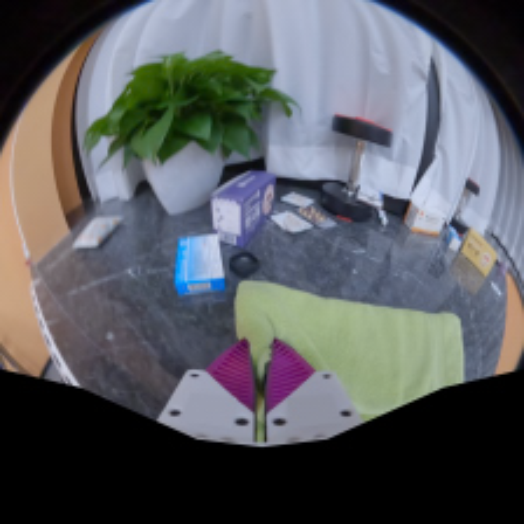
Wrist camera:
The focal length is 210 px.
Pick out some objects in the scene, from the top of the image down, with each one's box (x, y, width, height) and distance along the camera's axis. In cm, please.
1. black lamp: [320, 115, 73, 107]; 47.9 cm
2. purple box: [211, 171, 65, 77]; 33.6 cm
3. white packet: [358, 187, 26, 21]; 45.2 cm
4. white packet: [281, 192, 32, 16]; 55.2 cm
5. pill blister pack: [299, 206, 38, 23]; 49.6 cm
6. white packet: [271, 211, 42, 23]; 45.4 cm
7. white packet: [73, 215, 49, 35]; 36.8 cm
8. blue box: [175, 234, 50, 61]; 29.8 cm
9. small black dish: [229, 253, 31, 25]; 33.7 cm

